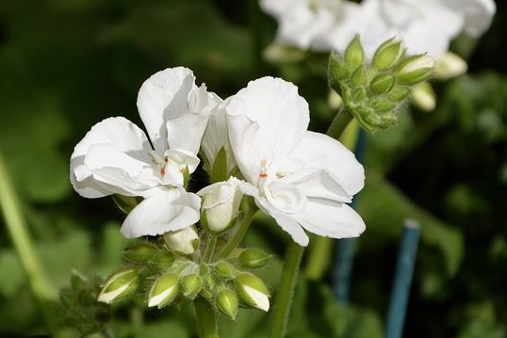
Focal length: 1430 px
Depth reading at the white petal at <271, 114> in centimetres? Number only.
39.9
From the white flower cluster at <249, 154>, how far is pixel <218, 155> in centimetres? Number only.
1.4
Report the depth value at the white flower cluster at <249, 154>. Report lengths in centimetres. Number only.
39.4
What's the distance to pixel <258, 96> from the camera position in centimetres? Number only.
39.7
